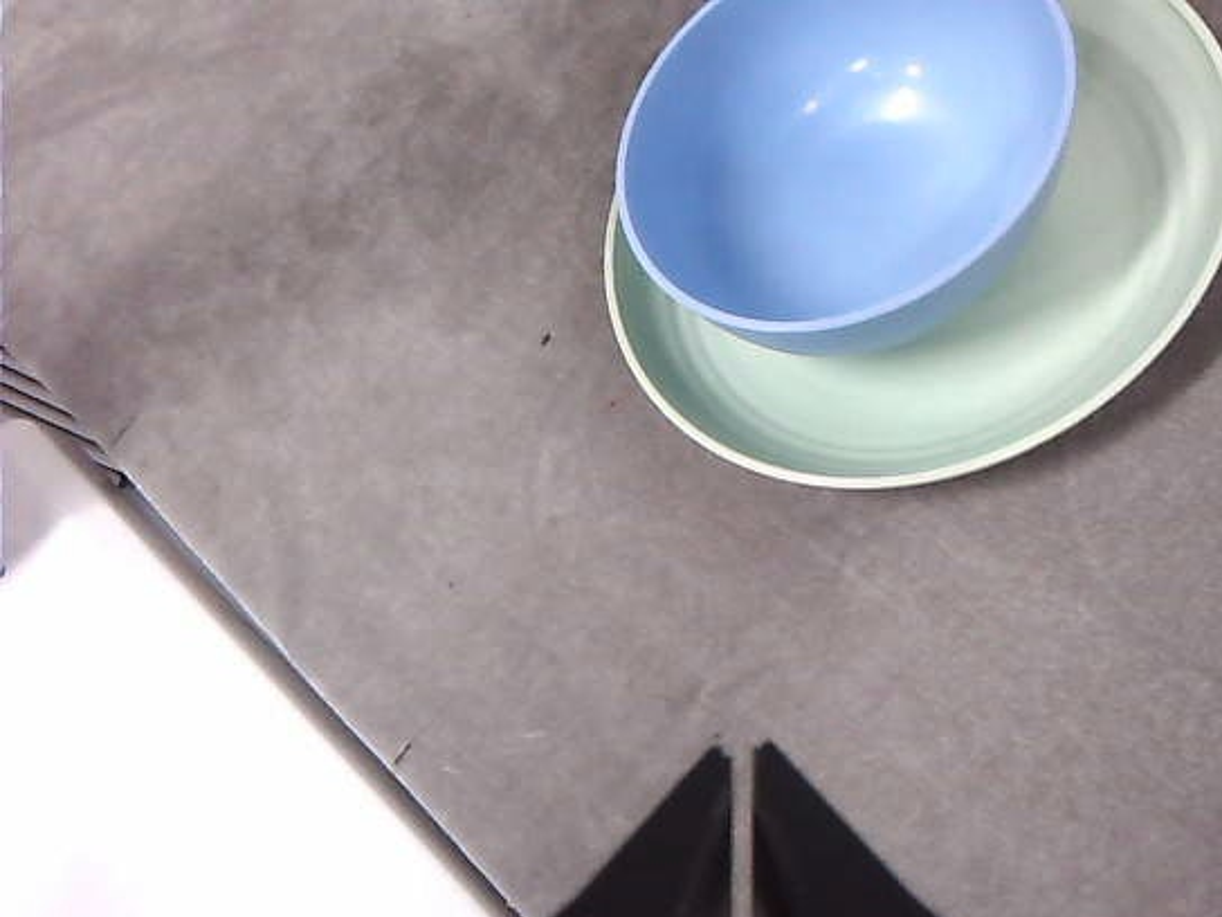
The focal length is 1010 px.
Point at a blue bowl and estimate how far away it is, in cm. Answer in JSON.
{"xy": [836, 162], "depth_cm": 35.4}
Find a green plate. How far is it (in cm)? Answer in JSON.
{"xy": [1126, 248], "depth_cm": 30.6}
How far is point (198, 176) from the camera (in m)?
0.495
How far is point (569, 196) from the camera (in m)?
0.405
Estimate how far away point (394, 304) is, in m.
0.420
